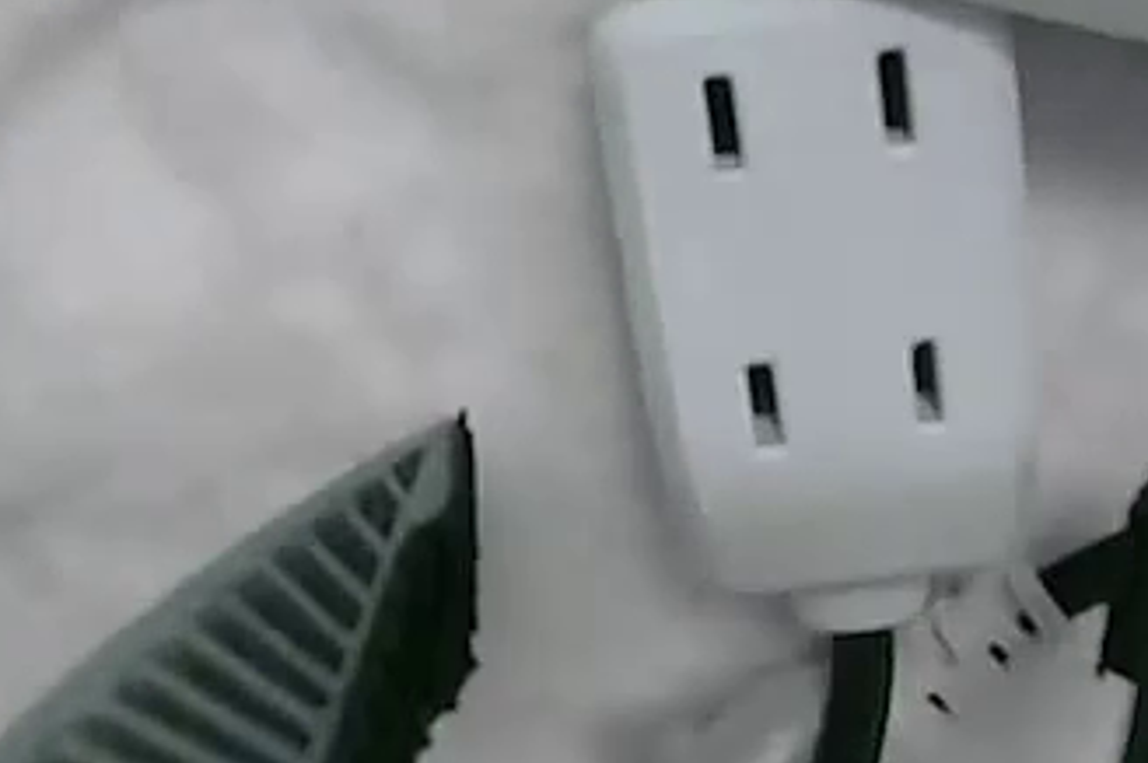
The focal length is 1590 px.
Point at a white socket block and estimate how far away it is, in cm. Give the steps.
Position in the image: (796, 187)
Opposite edges: (628, 318), (1023, 290)
Apparent span = sqrt((1023 - 628)^2 + (318 - 290)^2) = 396 px
True span: about 2.7 cm
Distance from the camera = focal length * true span / apparent span = 1590 * 2.7 / 396 = 10.8 cm
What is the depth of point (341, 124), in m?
0.12
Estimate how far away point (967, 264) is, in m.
0.11
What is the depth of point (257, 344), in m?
0.13
